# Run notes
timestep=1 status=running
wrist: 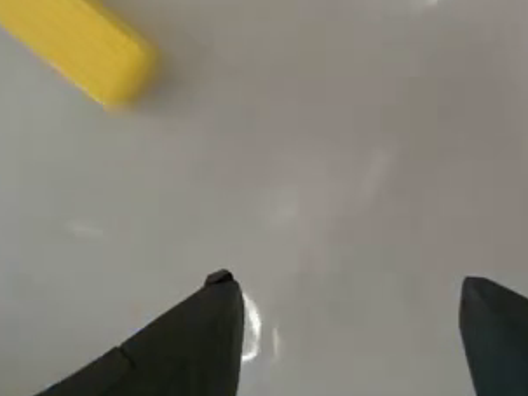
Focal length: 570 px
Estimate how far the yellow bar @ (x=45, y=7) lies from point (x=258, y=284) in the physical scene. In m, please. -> Just about 0.127m.
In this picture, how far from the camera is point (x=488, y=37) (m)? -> The camera is 0.185m from point (x=488, y=37).
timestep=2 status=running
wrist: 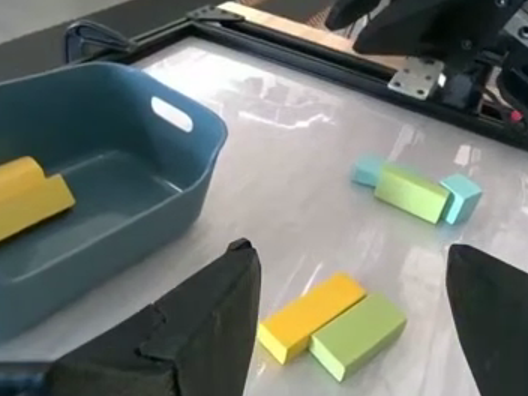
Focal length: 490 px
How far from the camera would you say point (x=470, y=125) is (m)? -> It's about 0.569m away.
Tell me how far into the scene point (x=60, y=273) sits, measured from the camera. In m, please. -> 0.280m or so.
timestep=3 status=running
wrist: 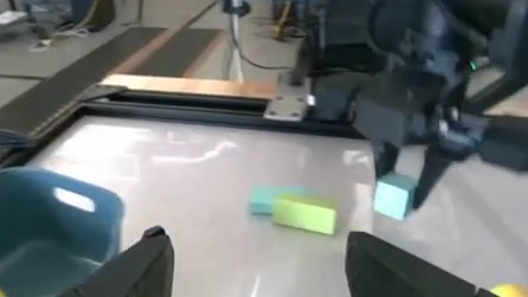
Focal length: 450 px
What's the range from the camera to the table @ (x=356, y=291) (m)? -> It's roughly 0.100m from the lens.
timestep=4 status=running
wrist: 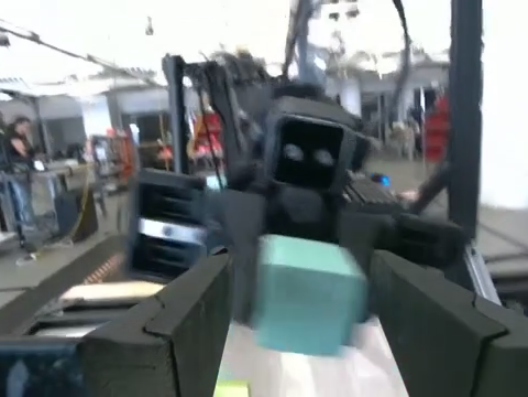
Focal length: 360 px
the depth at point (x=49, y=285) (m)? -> 3.037m from the camera.
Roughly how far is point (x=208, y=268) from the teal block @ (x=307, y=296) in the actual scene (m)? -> Around 0.043m.
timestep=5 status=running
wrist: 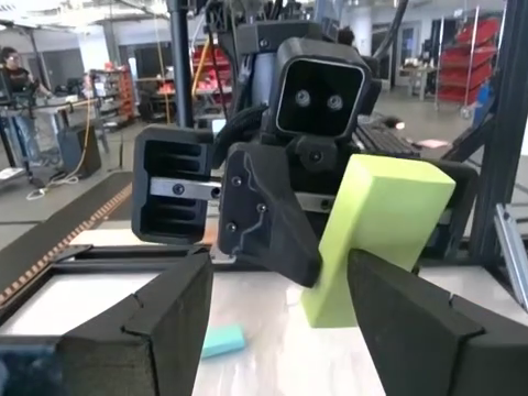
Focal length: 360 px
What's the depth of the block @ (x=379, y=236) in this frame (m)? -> That's 0.111m.
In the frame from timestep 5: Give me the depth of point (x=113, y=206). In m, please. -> That's 3.274m.
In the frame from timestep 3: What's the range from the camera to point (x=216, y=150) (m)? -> Point (x=216, y=150) sits about 0.584m away.
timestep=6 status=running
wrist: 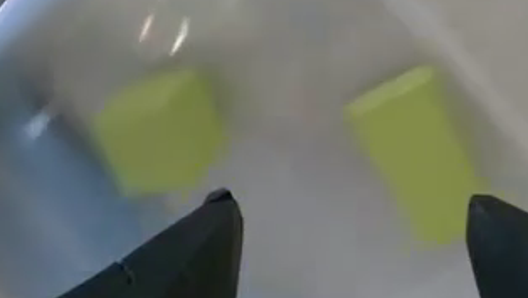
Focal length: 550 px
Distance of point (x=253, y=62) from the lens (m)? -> Maybe 0.211m.
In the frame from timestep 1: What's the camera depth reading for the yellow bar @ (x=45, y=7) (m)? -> About 0.200m from the camera.
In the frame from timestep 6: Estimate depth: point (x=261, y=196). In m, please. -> It's 0.247m away.
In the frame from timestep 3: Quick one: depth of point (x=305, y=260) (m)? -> That's 0.410m.
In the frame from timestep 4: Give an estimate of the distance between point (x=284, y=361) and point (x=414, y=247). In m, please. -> Roughly 0.355m in a straight line.
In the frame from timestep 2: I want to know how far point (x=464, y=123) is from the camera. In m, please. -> Roughly 0.571m from the viewpoint.
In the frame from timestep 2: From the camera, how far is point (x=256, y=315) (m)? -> Around 0.101m.
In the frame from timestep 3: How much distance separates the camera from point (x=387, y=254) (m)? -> Looks like 0.092m.
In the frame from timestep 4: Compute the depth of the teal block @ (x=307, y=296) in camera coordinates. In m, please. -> It's about 0.118m away.
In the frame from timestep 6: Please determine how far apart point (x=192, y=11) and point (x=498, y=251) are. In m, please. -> The distance is about 0.147m.
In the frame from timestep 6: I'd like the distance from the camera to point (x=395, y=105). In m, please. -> 0.189m, roughly.
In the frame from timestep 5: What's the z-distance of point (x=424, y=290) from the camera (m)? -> About 0.078m.
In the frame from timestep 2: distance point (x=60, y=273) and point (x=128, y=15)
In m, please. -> My estimate is 2.985m.
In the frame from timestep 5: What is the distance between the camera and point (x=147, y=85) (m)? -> It's roughly 5.166m from the lens.
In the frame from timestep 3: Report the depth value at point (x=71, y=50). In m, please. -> Its depth is about 3.715m.
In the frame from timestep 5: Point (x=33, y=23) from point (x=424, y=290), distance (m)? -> Around 5.677m, point to point.
